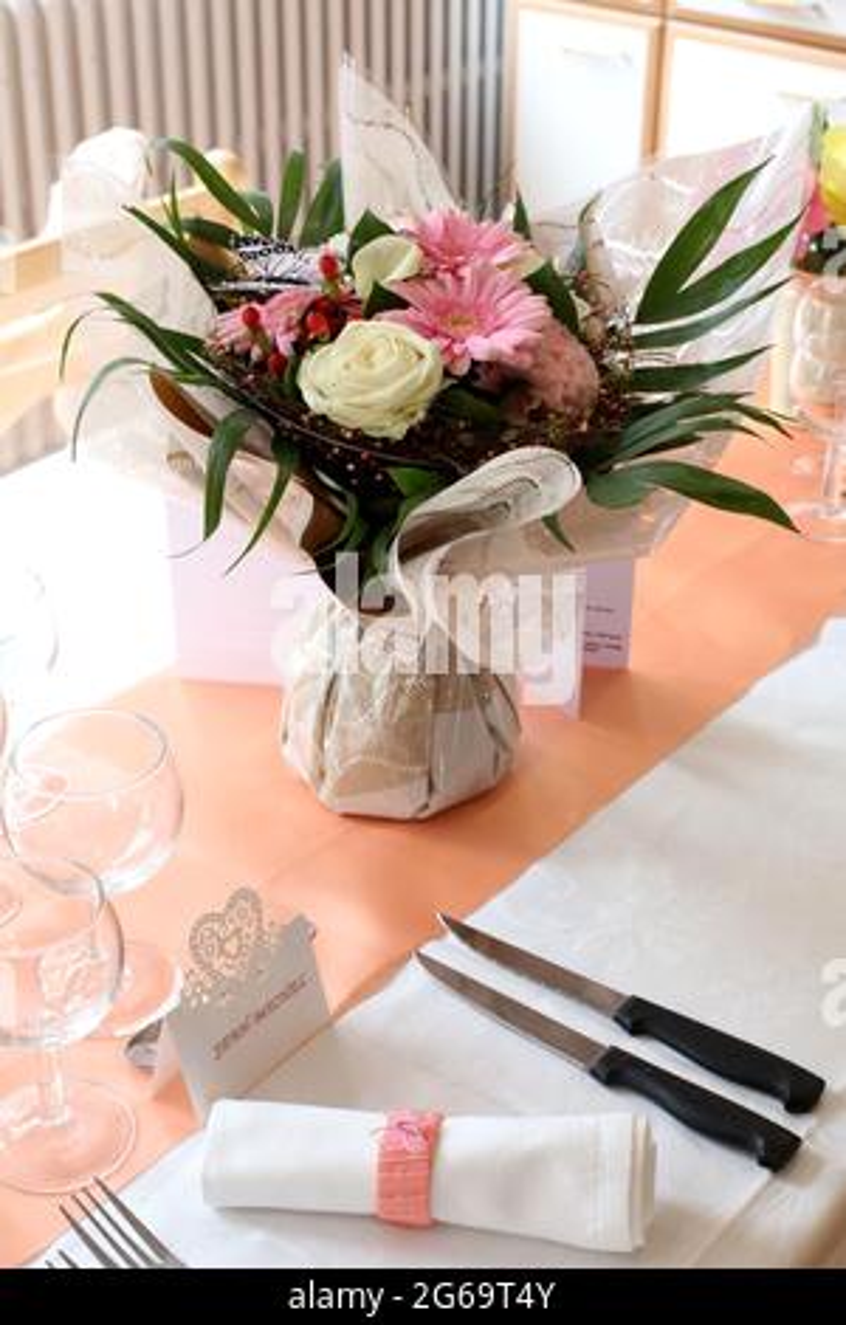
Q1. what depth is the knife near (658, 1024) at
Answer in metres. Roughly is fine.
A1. about 1.22 metres

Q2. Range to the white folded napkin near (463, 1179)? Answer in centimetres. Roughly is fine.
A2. about 112 centimetres

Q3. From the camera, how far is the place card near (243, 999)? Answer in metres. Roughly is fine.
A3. about 1.19 metres

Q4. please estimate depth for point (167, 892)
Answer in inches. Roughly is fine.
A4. about 52 inches

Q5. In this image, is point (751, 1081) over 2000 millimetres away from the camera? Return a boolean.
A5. false

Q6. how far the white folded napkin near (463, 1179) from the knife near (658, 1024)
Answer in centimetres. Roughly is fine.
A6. about 14 centimetres

